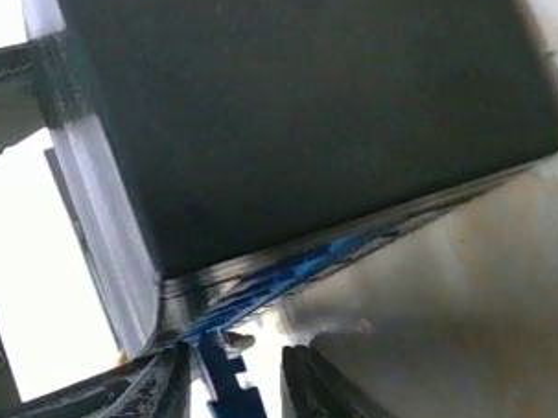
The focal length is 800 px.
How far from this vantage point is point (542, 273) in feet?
0.211

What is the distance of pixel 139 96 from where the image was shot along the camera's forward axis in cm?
5.1

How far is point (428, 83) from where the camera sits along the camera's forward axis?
2.10 inches

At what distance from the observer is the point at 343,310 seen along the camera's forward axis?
0.120 m

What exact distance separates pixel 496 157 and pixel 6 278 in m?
0.788

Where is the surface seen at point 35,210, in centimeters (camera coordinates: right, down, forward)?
(-24.5, 0.2, 79.4)

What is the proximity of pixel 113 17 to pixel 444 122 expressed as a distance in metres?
0.023

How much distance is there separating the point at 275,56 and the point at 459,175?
1.4cm

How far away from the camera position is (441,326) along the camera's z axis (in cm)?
8.7

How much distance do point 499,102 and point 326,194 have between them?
13mm

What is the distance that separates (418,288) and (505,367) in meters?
0.016

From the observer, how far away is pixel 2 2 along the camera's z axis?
31.26 inches

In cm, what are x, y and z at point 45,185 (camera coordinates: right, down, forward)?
(-23.6, -2.4, 79.7)

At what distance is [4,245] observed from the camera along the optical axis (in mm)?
784

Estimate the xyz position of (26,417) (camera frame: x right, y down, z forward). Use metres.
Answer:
(-0.050, 0.042, 0.155)

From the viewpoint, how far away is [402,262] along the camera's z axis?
0.091 m

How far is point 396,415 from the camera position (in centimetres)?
11.2

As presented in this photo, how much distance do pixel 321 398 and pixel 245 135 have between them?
69mm
